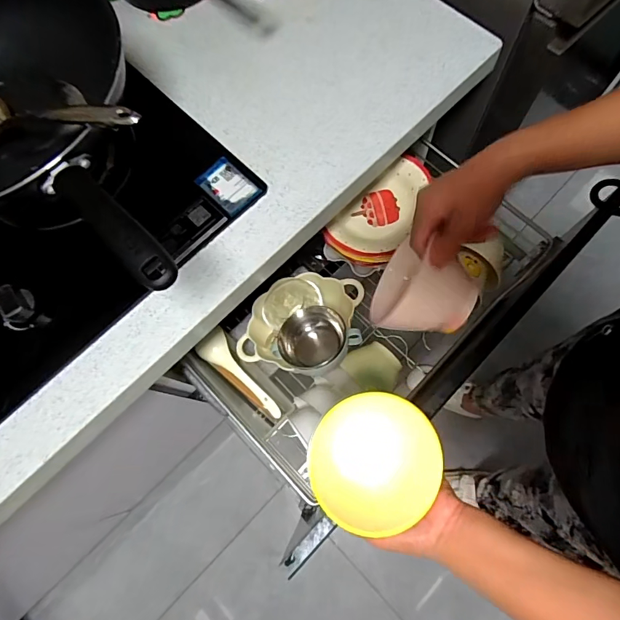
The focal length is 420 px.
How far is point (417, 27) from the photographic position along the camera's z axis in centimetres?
63.3

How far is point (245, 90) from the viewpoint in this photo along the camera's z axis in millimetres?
624

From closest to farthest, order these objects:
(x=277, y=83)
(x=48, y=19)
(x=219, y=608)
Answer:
(x=48, y=19), (x=277, y=83), (x=219, y=608)

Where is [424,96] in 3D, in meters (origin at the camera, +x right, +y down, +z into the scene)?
(0.171, -0.316, 0.603)

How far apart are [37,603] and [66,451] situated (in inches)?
38.00

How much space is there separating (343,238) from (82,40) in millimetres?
445

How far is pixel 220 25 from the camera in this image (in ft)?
2.162

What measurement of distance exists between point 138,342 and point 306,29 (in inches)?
21.59

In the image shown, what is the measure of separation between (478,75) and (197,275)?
0.525 meters

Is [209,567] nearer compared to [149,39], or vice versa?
[149,39]

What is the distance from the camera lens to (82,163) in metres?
0.438

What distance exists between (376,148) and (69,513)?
1.261 meters

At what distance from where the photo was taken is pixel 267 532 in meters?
1.200

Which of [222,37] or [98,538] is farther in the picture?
[98,538]

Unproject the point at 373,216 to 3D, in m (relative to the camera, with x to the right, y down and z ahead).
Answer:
(0.117, -0.170, 0.751)

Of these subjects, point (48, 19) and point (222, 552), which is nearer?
point (48, 19)

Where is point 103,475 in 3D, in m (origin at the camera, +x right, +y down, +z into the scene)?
(-0.600, 0.480, 1.288)

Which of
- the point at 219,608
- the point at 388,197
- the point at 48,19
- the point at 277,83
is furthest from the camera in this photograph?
the point at 219,608

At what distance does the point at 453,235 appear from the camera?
0.386 m

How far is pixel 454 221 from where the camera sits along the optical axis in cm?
38.5

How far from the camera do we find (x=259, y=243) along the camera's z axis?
0.551 meters

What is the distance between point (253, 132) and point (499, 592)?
1.947 feet

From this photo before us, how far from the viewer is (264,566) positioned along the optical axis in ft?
3.889
